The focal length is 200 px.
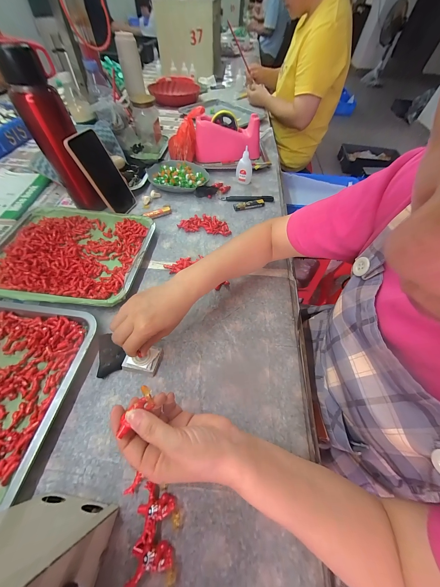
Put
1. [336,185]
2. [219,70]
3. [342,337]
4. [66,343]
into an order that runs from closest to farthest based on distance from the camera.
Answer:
[342,337]
[66,343]
[336,185]
[219,70]

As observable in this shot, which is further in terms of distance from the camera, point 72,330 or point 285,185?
point 285,185

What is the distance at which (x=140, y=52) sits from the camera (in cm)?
122.4

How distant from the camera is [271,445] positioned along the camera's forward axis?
224mm

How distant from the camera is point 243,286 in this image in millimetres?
399

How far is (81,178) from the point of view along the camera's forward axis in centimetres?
43.5

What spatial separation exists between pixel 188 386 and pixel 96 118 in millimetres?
714

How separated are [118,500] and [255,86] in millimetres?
1372

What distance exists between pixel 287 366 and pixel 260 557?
203mm

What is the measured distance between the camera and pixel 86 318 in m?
0.336

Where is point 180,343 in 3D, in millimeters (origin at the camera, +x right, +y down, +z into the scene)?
(-66, 83, 336)

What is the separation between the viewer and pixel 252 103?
0.934 m

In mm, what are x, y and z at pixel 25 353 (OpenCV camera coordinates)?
(-302, 93, 316)

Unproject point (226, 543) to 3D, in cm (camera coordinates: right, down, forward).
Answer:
(0.7, 26.8, 21.9)

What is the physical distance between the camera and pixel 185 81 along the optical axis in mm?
1039

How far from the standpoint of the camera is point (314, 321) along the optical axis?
17.46 inches

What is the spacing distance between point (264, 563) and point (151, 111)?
3.043 feet

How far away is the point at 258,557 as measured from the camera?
212mm

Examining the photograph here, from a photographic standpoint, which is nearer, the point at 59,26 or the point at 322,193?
the point at 59,26

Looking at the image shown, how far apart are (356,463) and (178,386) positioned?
0.312 meters

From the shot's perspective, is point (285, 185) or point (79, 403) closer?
point (79, 403)

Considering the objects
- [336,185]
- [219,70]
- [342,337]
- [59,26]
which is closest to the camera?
[342,337]

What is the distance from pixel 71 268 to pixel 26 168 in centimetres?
45.5
